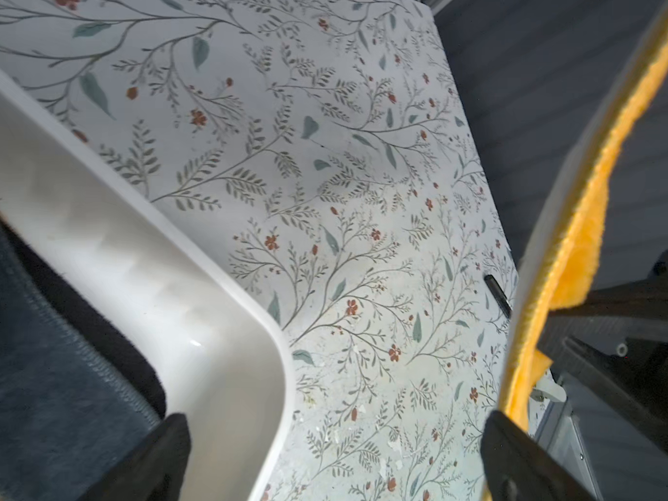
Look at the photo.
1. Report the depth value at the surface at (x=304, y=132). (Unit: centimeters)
33.9
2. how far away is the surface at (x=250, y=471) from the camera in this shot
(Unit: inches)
7.1
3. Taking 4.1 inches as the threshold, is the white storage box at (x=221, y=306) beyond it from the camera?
Yes
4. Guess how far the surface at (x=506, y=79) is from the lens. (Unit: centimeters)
56.4
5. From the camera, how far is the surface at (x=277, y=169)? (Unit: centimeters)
30.8
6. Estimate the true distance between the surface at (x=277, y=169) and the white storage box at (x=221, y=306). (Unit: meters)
0.153
